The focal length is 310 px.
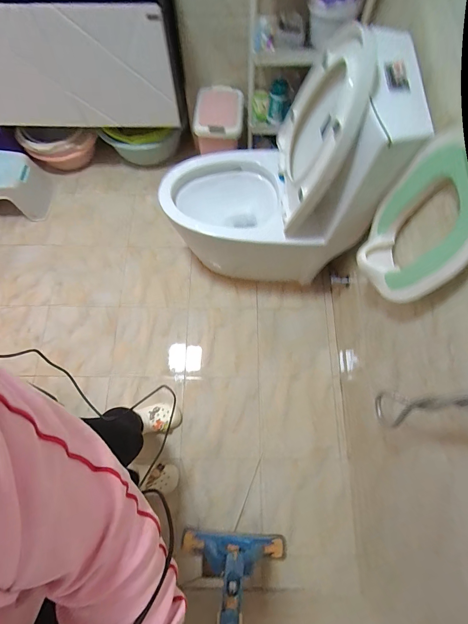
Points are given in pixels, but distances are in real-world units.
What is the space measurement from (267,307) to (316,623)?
1.013 m

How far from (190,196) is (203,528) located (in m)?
1.197

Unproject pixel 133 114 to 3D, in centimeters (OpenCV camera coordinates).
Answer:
(-43.4, -85.5, 132.2)

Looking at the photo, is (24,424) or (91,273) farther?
(91,273)

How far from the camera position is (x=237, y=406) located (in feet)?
4.035

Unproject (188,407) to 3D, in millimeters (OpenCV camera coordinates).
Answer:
(-181, 381, 1222)

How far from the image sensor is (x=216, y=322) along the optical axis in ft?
4.401

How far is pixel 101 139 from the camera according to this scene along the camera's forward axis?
145.1 cm

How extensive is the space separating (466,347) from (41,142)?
6.021ft

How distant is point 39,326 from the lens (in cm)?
132.0

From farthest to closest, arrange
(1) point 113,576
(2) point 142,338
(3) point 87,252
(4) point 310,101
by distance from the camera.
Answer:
(3) point 87,252, (2) point 142,338, (4) point 310,101, (1) point 113,576

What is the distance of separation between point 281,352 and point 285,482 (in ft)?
1.601

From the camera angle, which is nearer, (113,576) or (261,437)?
(113,576)

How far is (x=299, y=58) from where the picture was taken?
3.438ft

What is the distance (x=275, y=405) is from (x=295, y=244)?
64.1 cm

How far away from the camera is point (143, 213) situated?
5.083 ft

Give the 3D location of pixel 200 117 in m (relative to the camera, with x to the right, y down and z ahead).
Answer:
(-0.151, -0.868, 1.364)

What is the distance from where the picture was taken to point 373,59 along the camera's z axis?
1.976 ft

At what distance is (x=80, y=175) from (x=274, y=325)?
125.6cm

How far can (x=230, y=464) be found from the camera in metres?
1.155

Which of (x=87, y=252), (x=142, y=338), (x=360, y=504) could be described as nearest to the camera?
(x=360, y=504)

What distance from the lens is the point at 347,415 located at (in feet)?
4.000
